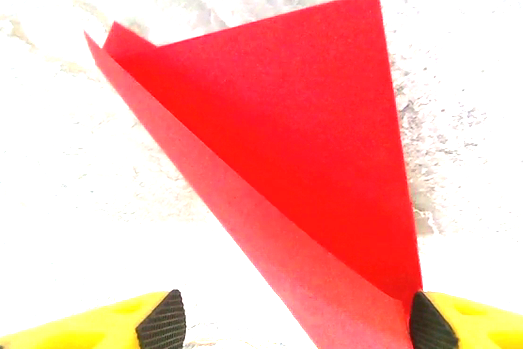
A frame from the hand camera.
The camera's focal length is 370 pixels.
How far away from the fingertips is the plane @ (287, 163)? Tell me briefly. Roughly 3.9 centimetres.
